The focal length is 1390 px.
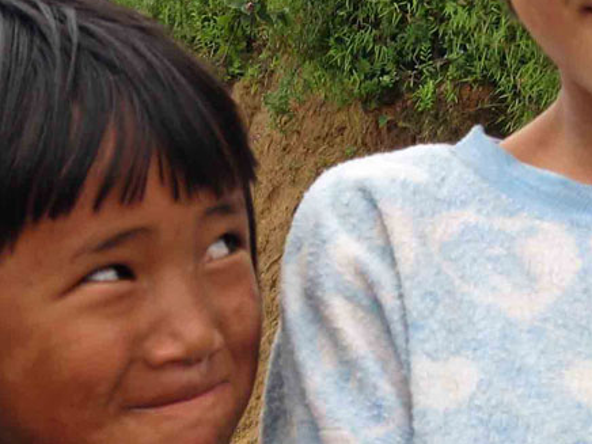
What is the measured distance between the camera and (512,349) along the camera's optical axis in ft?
4.00

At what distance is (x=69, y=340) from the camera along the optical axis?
4.18 feet

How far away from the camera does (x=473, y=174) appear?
133 centimetres

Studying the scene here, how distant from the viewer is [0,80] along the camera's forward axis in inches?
53.5

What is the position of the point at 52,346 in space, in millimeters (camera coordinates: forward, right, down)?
(1283, -226, 116)

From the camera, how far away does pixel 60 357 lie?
128 cm

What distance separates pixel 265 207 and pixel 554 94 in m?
2.29

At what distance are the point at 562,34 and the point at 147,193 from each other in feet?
1.35

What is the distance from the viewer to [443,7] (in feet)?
16.3

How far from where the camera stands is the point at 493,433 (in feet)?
3.89

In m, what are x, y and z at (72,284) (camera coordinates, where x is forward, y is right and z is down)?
(1.29, -0.21, 0.06)

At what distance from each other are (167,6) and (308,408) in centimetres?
541

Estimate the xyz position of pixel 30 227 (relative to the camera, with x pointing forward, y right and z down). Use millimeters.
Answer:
(1302, -249, 5)

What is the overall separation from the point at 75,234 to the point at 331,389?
0.28 m

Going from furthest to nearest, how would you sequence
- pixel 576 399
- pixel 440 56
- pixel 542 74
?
1. pixel 440 56
2. pixel 542 74
3. pixel 576 399

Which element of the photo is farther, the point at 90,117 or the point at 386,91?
the point at 386,91

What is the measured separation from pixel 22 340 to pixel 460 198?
43 cm

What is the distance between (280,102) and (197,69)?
14.7 feet

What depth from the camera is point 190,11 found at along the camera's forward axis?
6428 mm

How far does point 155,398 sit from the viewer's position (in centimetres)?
130

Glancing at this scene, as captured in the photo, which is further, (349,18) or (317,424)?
(349,18)

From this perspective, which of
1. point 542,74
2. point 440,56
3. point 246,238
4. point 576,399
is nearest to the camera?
point 576,399
